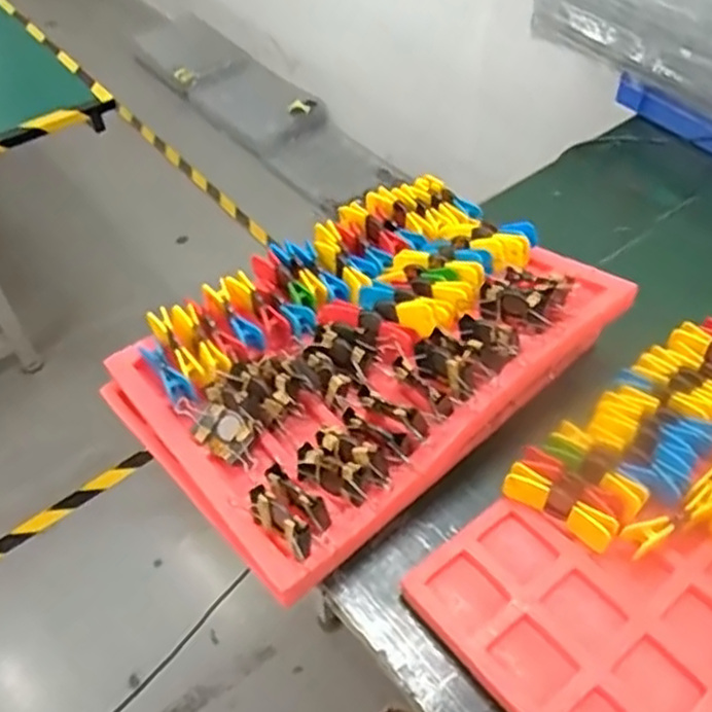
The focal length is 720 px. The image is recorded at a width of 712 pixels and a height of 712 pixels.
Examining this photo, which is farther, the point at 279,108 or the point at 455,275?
the point at 279,108

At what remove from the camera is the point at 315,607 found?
4.656 ft

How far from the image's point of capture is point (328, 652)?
1.395 m

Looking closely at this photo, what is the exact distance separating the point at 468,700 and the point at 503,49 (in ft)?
6.373

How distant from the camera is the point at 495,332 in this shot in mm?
745

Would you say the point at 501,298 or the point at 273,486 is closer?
the point at 273,486

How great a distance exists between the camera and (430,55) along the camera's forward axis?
7.355 feet

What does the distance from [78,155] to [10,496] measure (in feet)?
2.642

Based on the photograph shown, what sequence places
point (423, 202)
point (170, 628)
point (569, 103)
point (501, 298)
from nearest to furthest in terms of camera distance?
point (501, 298)
point (423, 202)
point (170, 628)
point (569, 103)

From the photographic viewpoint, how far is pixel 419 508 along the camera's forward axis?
0.760 meters

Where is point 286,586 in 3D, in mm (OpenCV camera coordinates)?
(-62, 207, 644)

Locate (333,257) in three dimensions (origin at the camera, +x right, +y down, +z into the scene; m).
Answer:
(-0.027, -0.118, 0.865)

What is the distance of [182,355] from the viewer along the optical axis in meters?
0.772

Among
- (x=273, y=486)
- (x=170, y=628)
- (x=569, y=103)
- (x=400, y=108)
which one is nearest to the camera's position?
(x=273, y=486)

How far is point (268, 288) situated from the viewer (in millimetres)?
846

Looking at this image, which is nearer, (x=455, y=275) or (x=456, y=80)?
(x=455, y=275)

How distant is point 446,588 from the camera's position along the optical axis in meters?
0.673

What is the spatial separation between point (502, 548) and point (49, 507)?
4.014 ft

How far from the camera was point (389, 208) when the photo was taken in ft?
3.049

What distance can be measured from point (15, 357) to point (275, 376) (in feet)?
4.236

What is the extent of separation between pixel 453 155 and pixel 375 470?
72.60 inches

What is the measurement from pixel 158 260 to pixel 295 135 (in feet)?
2.309

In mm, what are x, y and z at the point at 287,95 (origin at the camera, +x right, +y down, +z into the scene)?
(-236, -900, 2479)
